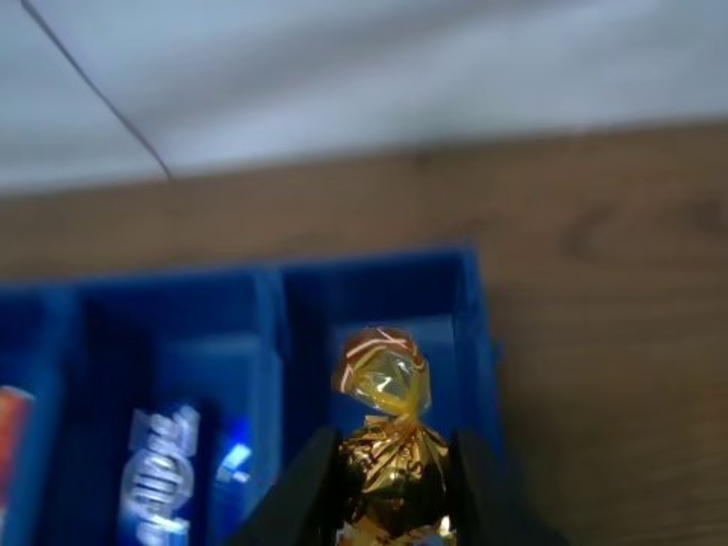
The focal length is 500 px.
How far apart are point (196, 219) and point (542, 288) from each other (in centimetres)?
24.2

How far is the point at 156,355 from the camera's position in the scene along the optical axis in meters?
0.31

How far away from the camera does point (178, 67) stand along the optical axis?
0.937 ft

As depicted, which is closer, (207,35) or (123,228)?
(207,35)

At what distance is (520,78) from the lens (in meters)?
0.30

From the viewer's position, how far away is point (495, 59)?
290mm

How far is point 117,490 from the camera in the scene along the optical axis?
262 mm

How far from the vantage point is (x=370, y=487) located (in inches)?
3.05

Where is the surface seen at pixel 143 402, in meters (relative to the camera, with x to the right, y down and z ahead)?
(-0.124, 0.074, 0.292)

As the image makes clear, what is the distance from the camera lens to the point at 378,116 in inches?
13.04

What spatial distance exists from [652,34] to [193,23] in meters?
0.26

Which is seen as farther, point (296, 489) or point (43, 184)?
point (43, 184)

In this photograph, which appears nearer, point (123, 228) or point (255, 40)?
point (255, 40)

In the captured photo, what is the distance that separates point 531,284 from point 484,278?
30 mm

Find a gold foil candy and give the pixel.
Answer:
(384, 398)

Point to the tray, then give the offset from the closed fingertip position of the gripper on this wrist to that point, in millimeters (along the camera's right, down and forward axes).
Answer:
[378,273], offset (-1, -31, 147)

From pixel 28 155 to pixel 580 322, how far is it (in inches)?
14.91

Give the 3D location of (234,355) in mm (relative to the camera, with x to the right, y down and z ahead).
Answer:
(-77, 50, 306)

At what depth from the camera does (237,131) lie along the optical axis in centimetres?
33.7
